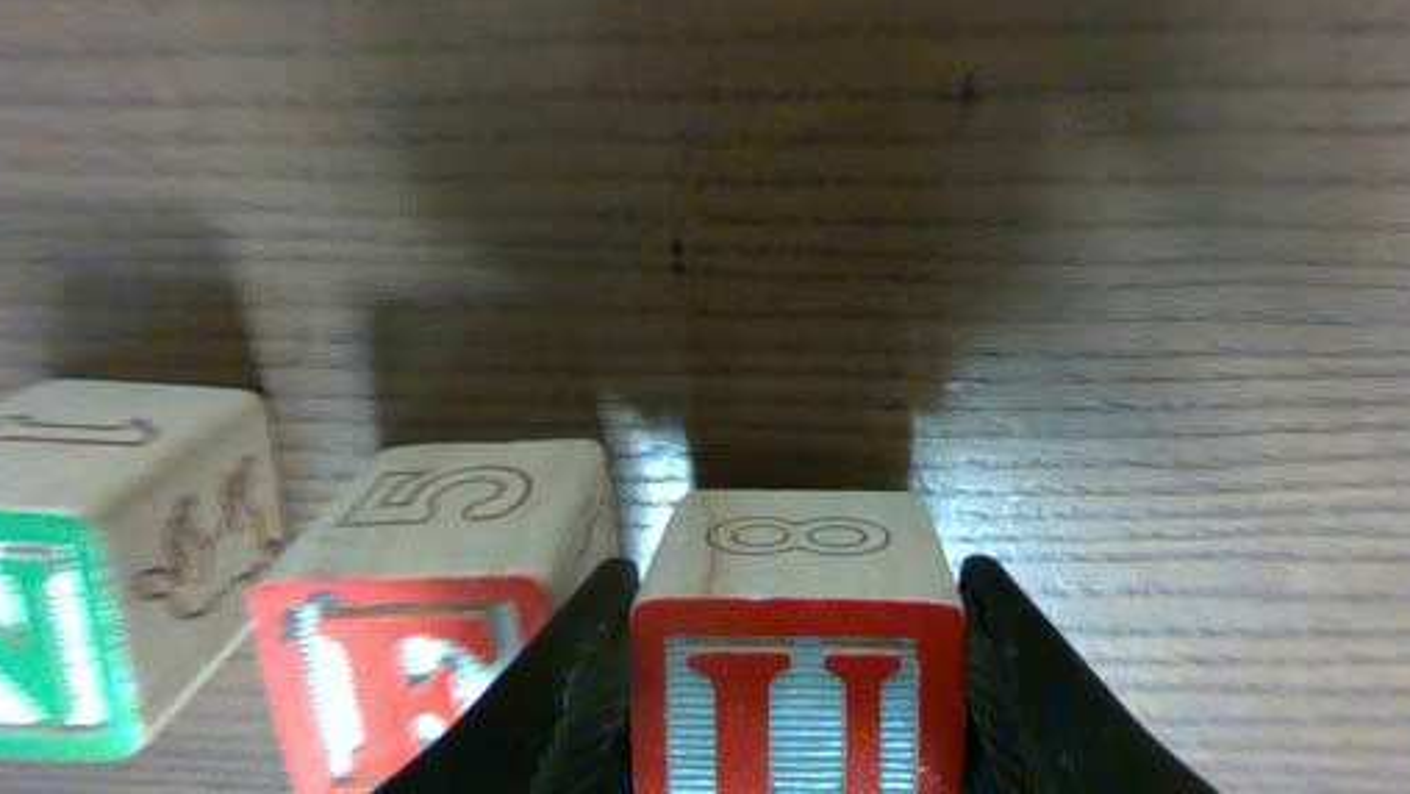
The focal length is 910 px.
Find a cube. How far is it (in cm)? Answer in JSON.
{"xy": [451, 548], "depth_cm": 9.2}
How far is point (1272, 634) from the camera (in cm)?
12.2
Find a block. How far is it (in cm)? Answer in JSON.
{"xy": [795, 612], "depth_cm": 7.7}
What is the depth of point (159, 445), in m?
0.098
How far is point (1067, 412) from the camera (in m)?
0.113
